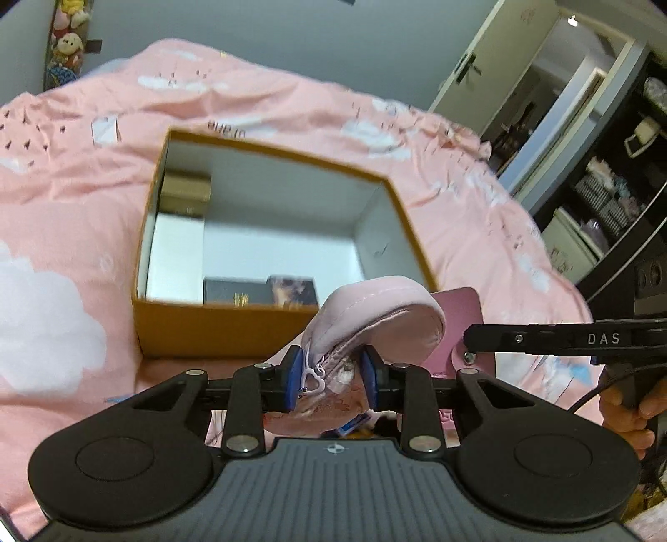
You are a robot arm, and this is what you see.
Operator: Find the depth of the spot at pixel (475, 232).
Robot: 53.6 centimetres
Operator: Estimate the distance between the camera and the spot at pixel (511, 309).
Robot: 38.7 centimetres
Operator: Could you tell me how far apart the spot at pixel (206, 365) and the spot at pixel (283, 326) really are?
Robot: 9.3 centimetres
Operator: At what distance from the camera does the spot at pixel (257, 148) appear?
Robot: 32.5 centimetres
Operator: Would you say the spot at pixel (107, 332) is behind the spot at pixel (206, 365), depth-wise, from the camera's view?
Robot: no
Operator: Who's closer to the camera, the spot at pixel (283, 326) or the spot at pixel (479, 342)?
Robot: the spot at pixel (479, 342)
